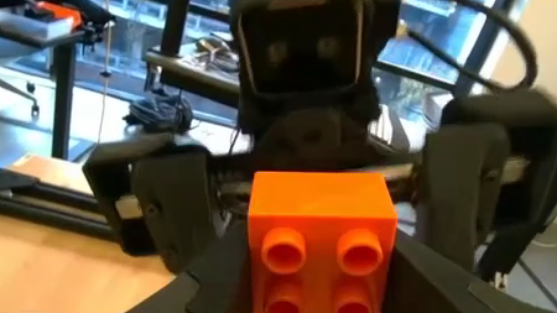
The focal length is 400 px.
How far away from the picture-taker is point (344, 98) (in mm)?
176

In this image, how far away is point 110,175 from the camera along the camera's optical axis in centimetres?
17.3

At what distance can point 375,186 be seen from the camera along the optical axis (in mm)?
92

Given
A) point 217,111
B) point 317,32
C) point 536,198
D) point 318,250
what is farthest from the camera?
point 217,111

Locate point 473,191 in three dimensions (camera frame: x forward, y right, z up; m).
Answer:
(0.156, 0.077, -0.014)

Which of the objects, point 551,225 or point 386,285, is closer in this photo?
point 386,285

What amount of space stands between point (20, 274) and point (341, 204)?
52.8 cm

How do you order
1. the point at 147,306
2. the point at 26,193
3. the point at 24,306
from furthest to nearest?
1. the point at 26,193
2. the point at 24,306
3. the point at 147,306

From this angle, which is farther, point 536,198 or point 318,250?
point 536,198

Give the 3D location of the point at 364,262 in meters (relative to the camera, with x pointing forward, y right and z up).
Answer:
(0.083, 0.018, -0.022)

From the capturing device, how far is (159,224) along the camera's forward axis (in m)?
0.168

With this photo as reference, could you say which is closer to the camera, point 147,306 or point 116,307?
point 147,306

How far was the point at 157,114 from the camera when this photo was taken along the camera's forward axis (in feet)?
9.454

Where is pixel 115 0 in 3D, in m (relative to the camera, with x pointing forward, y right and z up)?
(3.140, -1.261, 1.207)

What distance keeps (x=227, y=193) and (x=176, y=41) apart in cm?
97.1

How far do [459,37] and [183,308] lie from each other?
3706 millimetres

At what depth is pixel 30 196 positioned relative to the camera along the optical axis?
23.46 inches

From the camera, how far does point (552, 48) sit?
8.927 feet

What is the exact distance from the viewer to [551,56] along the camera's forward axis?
273.3 cm

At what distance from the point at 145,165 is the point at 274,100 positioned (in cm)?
6.0

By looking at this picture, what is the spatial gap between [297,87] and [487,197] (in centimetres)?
9.2

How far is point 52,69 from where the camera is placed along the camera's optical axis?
3.160 metres
